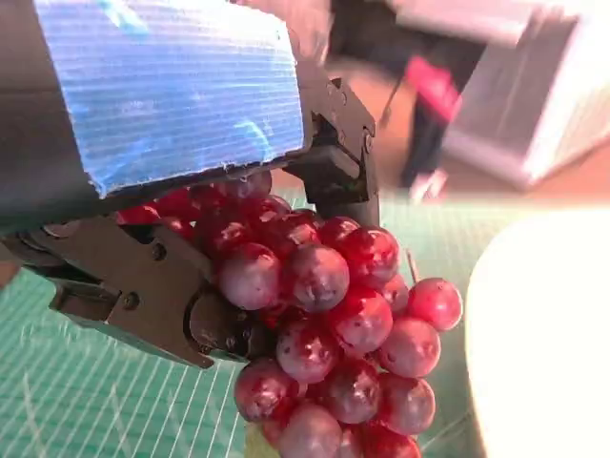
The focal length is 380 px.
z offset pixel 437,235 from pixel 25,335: 6.9 cm
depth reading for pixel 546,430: 18.7 cm
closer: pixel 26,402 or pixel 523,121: pixel 26,402
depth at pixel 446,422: 19.6 cm
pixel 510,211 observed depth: 33.6 cm
